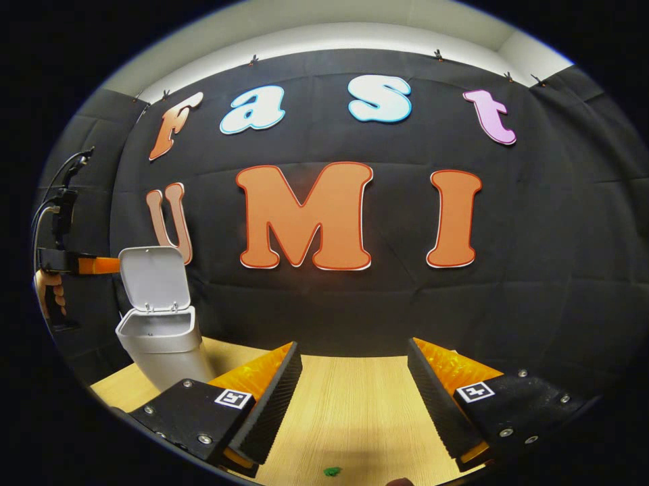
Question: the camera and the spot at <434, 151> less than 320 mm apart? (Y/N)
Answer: N.

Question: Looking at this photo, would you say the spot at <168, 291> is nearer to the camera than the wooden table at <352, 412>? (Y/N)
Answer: N.

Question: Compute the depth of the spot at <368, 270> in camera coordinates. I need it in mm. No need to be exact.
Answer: 595 mm.

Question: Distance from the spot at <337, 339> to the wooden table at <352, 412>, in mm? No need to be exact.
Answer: 299 mm.

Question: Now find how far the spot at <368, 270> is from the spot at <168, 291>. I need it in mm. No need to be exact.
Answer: 591 mm.

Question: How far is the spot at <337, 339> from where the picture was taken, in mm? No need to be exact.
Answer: 647 mm.

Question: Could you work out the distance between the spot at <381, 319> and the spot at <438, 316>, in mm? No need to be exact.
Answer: 195 mm.

